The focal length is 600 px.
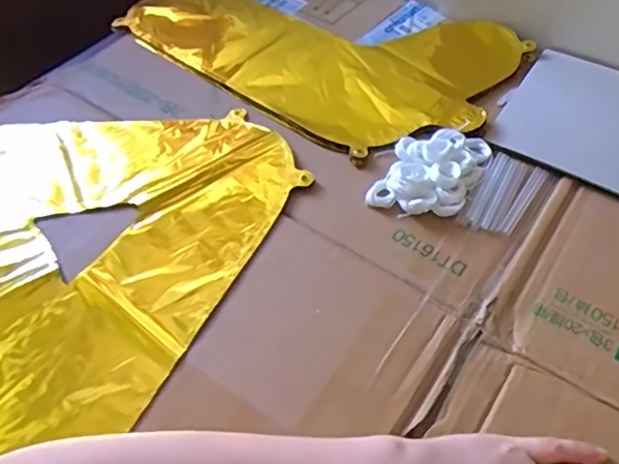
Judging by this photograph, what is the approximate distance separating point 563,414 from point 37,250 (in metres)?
0.399

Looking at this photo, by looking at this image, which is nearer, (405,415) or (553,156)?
(405,415)

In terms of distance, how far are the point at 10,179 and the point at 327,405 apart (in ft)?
1.098

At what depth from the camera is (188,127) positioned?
22.40 inches

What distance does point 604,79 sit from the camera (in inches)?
22.29

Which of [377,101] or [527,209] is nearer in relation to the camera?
[527,209]

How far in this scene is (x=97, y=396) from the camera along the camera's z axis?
0.440m

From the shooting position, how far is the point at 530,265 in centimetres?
45.4

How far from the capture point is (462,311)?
437 millimetres

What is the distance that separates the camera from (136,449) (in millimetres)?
351

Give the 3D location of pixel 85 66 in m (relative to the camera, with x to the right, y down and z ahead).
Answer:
(-0.221, -0.170, 0.652)

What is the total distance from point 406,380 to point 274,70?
1.137 feet

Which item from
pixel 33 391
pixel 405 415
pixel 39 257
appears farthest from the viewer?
pixel 39 257

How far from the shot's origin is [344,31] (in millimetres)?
647

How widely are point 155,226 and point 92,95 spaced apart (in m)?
0.188

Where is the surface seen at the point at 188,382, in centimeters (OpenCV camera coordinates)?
(-7.6, 9.8, 43.5)

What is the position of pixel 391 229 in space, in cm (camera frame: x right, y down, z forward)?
(6.7, -0.2, 48.5)

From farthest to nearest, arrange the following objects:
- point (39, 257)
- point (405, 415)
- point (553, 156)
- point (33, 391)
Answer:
point (553, 156)
point (39, 257)
point (33, 391)
point (405, 415)

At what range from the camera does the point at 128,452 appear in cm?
35.0

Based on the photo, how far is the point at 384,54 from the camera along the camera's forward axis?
62.2 cm

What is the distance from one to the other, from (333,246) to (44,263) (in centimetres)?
21.1

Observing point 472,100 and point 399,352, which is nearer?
point 399,352

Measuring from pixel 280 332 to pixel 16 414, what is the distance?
0.554ft
